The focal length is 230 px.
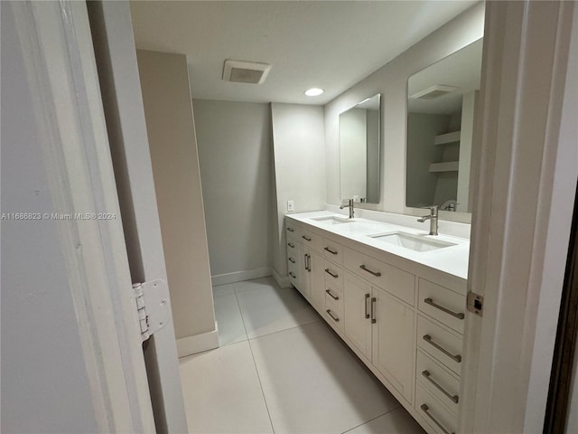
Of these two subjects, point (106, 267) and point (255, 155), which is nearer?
point (106, 267)

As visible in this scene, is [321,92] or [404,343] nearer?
[404,343]

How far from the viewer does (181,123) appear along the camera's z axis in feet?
5.46

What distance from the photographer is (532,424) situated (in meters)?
0.62

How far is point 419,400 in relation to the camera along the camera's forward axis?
110 centimetres

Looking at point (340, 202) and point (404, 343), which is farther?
point (340, 202)

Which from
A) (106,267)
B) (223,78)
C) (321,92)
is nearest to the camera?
(106,267)

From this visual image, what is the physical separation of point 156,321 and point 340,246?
1379mm

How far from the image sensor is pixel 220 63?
1.79 m

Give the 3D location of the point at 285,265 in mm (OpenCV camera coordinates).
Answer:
(-38, 588, 2855)

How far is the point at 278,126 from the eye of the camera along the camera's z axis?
2689mm

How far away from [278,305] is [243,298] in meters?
0.43

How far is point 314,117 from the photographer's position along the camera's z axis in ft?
9.25

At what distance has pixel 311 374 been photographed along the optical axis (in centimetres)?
155

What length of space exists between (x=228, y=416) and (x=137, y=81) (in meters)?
1.64

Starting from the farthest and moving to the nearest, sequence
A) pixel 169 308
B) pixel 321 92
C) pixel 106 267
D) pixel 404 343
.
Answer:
pixel 321 92 → pixel 404 343 → pixel 169 308 → pixel 106 267

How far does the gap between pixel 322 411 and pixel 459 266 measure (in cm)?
107

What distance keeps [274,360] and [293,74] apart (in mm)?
2263

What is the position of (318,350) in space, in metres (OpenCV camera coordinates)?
(0.22, 1.01, 1.77)

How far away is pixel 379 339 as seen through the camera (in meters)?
1.34

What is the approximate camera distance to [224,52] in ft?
5.38

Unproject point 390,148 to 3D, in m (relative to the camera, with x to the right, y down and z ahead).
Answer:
(0.83, -0.56, 1.92)

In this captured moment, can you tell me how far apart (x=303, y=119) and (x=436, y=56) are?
1.50 metres
